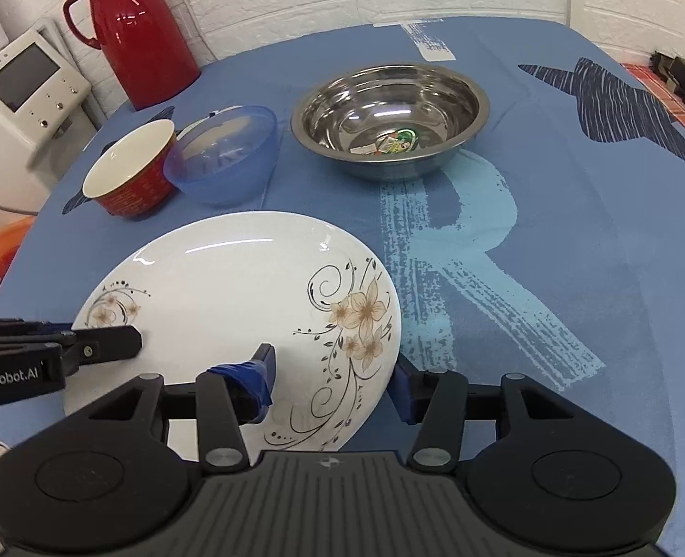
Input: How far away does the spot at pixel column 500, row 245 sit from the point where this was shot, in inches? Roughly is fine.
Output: 8 in
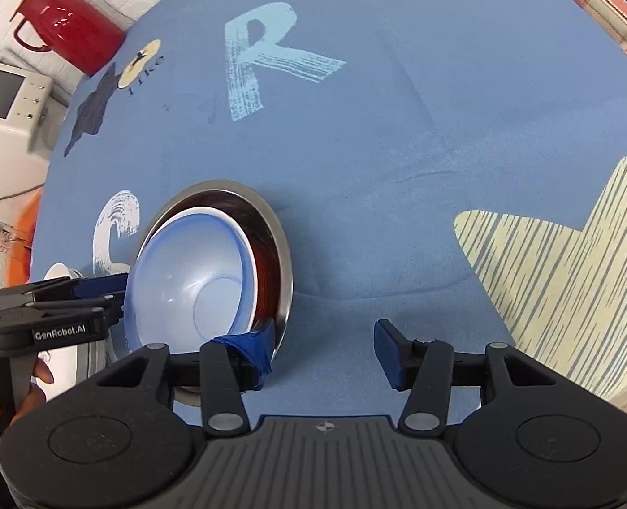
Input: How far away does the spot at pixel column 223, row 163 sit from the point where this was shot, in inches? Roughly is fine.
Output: 11 in
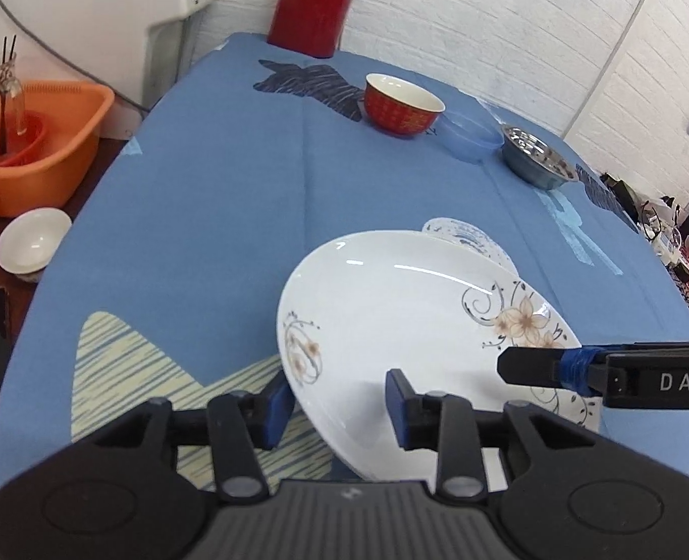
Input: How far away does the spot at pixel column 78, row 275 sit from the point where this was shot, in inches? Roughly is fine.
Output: 8 in
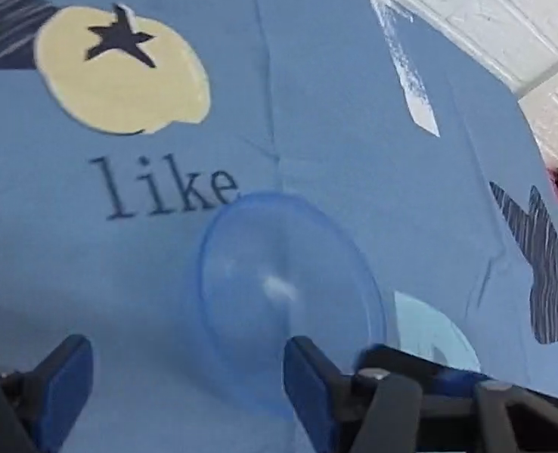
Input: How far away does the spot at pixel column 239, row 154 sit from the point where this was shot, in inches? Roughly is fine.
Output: 13 in
